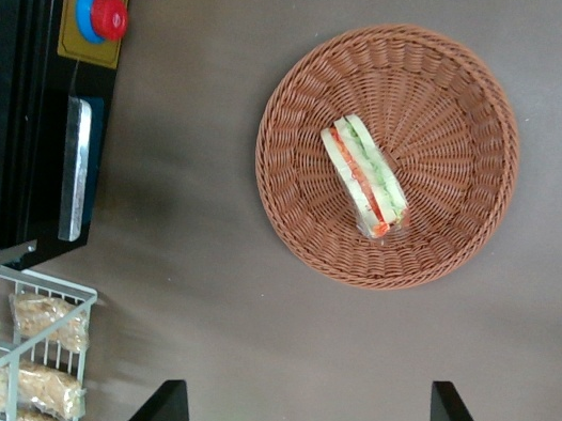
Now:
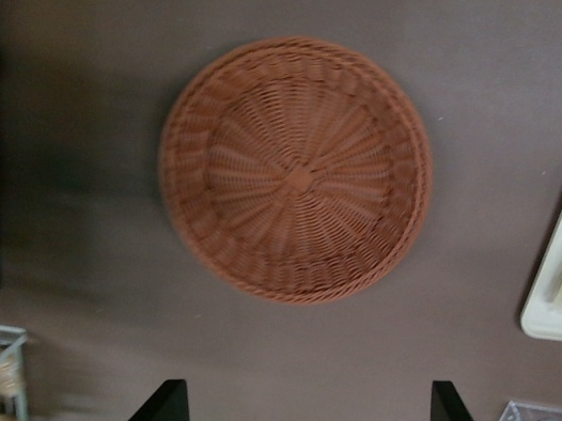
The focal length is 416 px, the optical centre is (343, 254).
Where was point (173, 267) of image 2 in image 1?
[247, 243]
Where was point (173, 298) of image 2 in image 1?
[241, 274]
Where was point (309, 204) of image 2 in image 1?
hidden
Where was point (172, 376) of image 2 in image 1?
[226, 355]
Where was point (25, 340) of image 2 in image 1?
[95, 301]
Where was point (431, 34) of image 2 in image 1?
[527, 37]
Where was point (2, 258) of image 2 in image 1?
[92, 217]
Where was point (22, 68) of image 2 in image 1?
[147, 43]
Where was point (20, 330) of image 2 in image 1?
[92, 291]
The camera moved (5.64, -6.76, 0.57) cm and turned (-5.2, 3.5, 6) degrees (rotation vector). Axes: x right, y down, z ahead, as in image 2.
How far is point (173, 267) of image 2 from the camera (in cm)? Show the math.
Match in image 1: (247, 243)
Lens distortion: small
With the camera's turn undone = (247, 243) rotated by (5.2, -3.5, -6) degrees = (217, 216)
Shift in y = 216 − 267 = -51 px
Pixels from centre = 216 − 254 = -38 px
Depth = (focal length × move down − pixels from centre × move ahead) / shift = (416 × (-6.76) − (-38) × 0.57) / (-51) = (-2812.16 − (-21.66)) / (-51) = -2790.5 / (-51) = 54.7 cm
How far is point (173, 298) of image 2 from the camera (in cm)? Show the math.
Match in image 1: (241, 274)
Lens distortion: small
With the camera's turn undone = (241, 274) rotated by (5.2, -3.5, -6) degrees = (215, 248)
Shift in y = 248 − 298 = -50 px
Pixels from centre = 248 − 254 = -6 px
Depth = (focal length × move down − pixels from centre × move ahead) / shift = (416 × (-6.76) − (-6) × 0.57) / (-50) = (-2812.16 − (-3.42)) / (-50) = -2808.74 / (-50) = 56.2 cm
